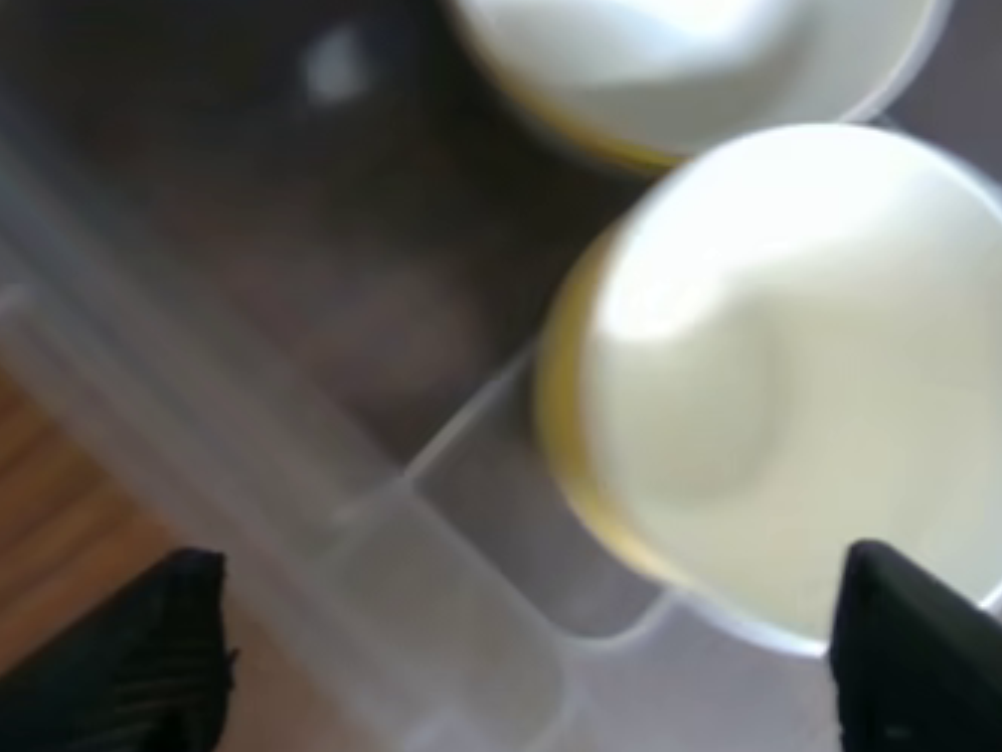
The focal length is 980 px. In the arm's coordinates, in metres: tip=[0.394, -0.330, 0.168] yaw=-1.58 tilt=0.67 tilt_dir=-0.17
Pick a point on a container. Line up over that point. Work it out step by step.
Container: pixel (215, 197)
Where the gripper would land: (420, 506)
Offset right in the image ≈ -0.059 m
Offset up in the image ≈ 0.082 m
Image right, in the arm's axes = (cos(yaw), sin(yaw)) = (cos(-1.58), sin(-1.58)) = (-0.009, -1.000)
Image up, in the arm's axes = (-sin(yaw), cos(yaw)) = (1.000, -0.009)
Move = offset right × image right + offset up × image up = -0.059 × (-0.009, -1.000) + 0.082 × (1.000, -0.009) = (0.083, 0.058) m
Target = tip + move = (0.394, -0.330) + (0.083, 0.058) = (0.477, -0.272) m
Distance to move = √(0.083² + 0.058²) = 0.101 m
Lined up to begin with (within 0.02 m)? 0.101 ≥ 0.02, so no
